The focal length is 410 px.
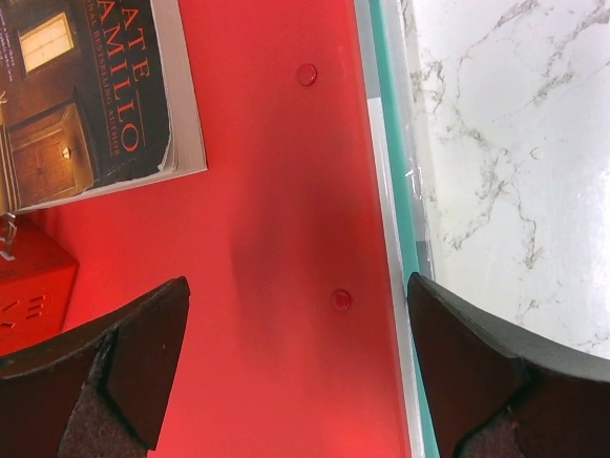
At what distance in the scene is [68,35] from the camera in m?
0.192

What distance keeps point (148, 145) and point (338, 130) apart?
0.082m

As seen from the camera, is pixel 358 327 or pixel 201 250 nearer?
pixel 358 327

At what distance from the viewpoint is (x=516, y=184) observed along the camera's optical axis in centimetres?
17.9

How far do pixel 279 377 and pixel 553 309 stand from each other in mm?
126

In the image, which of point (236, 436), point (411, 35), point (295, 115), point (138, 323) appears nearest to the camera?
point (138, 323)

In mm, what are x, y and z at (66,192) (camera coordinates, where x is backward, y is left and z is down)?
(-207, 121, -18)

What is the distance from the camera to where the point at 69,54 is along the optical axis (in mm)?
193

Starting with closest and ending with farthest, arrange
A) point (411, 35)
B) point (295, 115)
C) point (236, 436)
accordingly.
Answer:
point (295, 115)
point (411, 35)
point (236, 436)

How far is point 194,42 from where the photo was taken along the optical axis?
0.178 m

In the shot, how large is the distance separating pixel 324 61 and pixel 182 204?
9.4 centimetres

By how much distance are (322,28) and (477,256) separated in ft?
0.387

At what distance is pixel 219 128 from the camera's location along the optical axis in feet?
0.586

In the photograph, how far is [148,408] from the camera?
0.108 m

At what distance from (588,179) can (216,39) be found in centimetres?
16.5

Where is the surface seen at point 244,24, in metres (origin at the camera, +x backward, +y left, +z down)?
(-0.165, 0.024, -0.082)

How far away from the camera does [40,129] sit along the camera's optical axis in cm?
21.1

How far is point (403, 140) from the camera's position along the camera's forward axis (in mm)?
158

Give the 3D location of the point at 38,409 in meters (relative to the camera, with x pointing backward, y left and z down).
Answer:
(-0.063, 0.042, 0.028)

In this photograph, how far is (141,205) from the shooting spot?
0.211 m

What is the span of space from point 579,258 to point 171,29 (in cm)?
19.9

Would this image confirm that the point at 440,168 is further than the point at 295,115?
Yes

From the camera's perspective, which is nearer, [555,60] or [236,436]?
[555,60]
